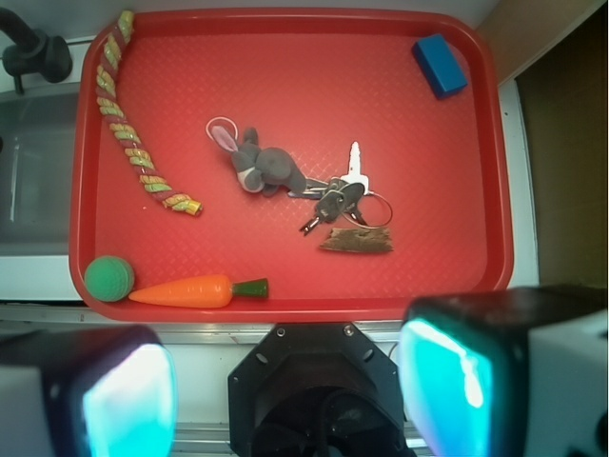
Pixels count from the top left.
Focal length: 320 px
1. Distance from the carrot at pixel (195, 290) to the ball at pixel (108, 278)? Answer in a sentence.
The real-world distance between the ball at pixel (108, 278) and the carrot at pixel (195, 290) is approximately 7.1 centimetres.
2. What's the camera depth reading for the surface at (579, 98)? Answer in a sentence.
From where the picture was taken, the surface at (579, 98) is about 24.0 centimetres away.
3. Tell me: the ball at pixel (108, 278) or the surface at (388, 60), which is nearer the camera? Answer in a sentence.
For the ball at pixel (108, 278) versus the surface at (388, 60), closer to the camera is the ball at pixel (108, 278).
